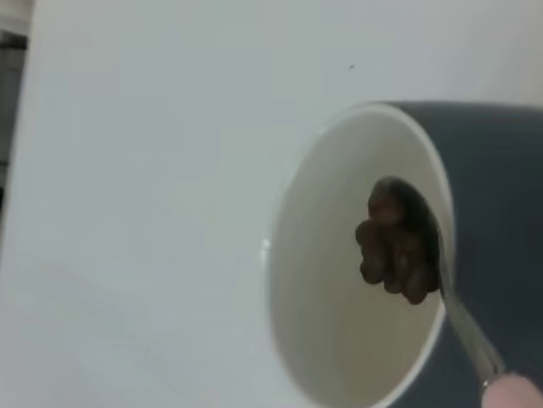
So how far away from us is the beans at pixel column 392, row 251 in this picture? around 0.206 meters
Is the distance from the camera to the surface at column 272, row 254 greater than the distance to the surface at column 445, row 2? no
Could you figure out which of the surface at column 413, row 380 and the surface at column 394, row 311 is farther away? the surface at column 394, row 311
